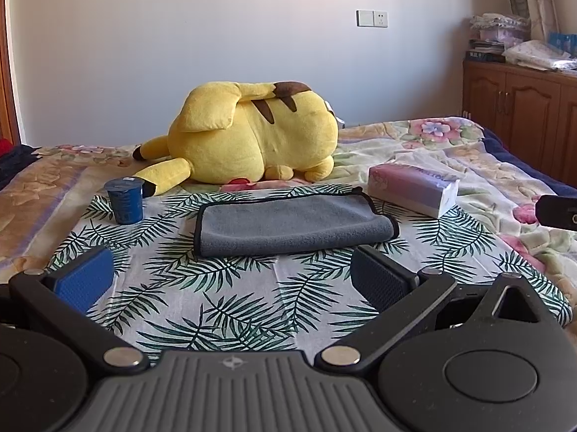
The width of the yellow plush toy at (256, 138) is 0.211 m.
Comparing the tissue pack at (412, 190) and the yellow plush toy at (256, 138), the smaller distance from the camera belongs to the tissue pack.
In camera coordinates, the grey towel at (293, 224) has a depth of 0.552 m.
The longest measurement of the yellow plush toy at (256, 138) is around 0.381 m.
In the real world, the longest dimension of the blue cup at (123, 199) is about 0.079 m.
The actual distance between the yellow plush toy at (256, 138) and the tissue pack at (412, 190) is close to 0.355 m.
